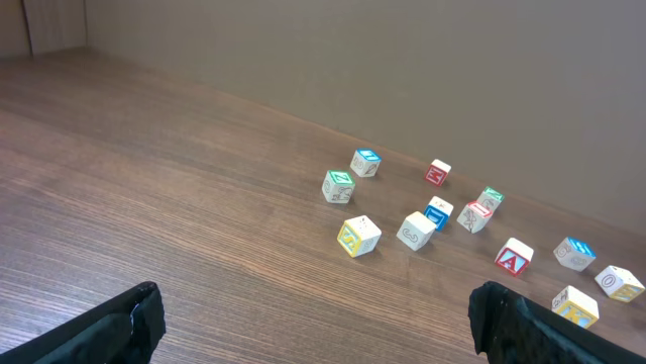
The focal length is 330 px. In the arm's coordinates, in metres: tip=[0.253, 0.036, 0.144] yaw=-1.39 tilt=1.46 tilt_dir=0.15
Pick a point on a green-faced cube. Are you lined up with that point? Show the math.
Green-faced cube: at (339, 182)
Where the gripper would land if lowered vertically: below the image
Error right in the image ≈ 0.057 m
Error up in the image ≈ 0.278 m
Image right, in the arm's axes = (cos(yaw), sin(yaw)) = (cos(-1.39), sin(-1.39)) = (0.180, -0.984)
Image up, in the arm's axes = (-sin(yaw), cos(yaw)) = (0.984, 0.180)
Move = error right * image right + error up * image up = 0.057 * (0.180, -0.984) + 0.278 * (0.984, 0.180) = (0.284, -0.006) m
Goal = tip + move = (0.253, 0.036) + (0.284, -0.006) = (0.537, 0.030) m
Length of the move = sqrt(0.284^2 + (-0.006)^2) = 0.284 m
Lined up (within 0.02 m)? 0.284 >= 0.02, so no
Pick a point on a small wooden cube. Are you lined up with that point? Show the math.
Small wooden cube: at (575, 306)
Where the gripper would land if lowered vertically: below the image
Error right in the image ≈ 0.315 m
Error up in the image ≈ 0.157 m
Image right, in the arm's axes = (cos(yaw), sin(yaw)) = (cos(-1.39), sin(-1.39)) = (0.180, -0.984)
Image up, in the arm's axes = (-sin(yaw), cos(yaw)) = (0.984, 0.180)
Move = error right * image right + error up * image up = 0.315 * (0.180, -0.984) + 0.157 * (0.984, 0.180) = (0.211, -0.282) m
Goal = tip + move = (0.253, 0.036) + (0.211, -0.282) = (0.464, -0.246) m
Length of the move = sqrt(0.211^2 + (-0.282)^2) = 0.352 m
Lined up (within 0.02 m)? 0.352 >= 0.02, so no
